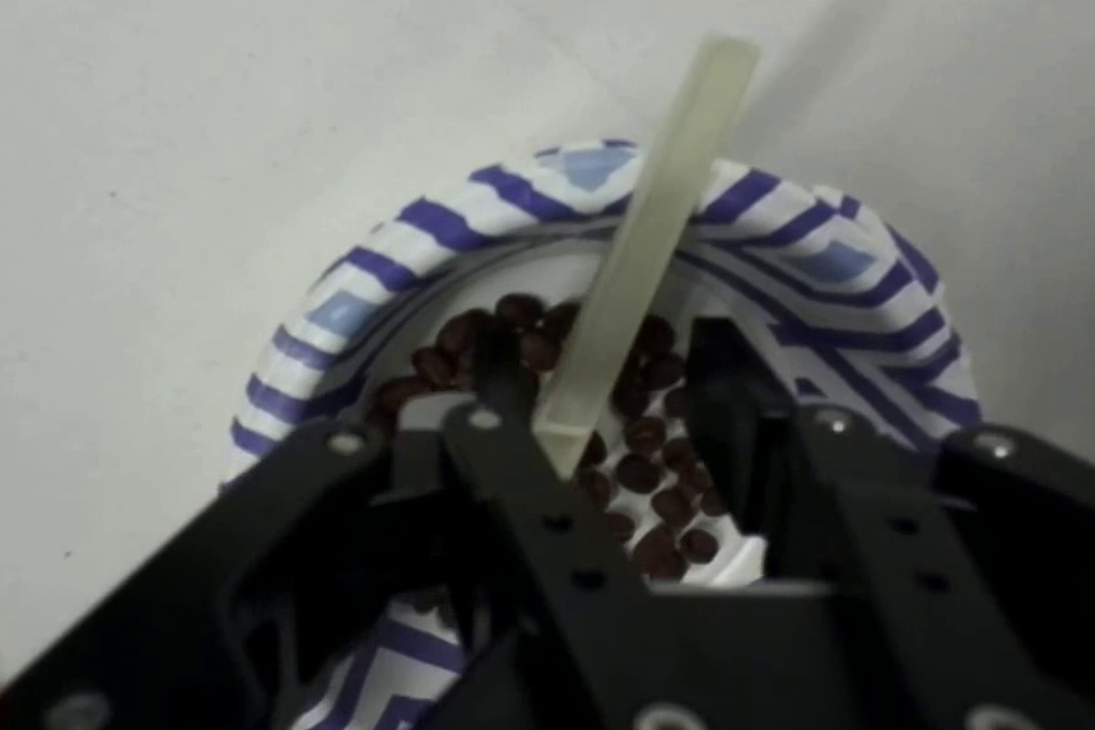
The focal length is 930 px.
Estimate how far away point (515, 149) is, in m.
0.20
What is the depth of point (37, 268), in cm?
19.5
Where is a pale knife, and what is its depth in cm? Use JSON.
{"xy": [653, 214], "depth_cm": 16.0}
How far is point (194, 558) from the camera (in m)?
0.10
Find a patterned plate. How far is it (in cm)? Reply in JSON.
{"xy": [387, 260], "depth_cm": 16.1}
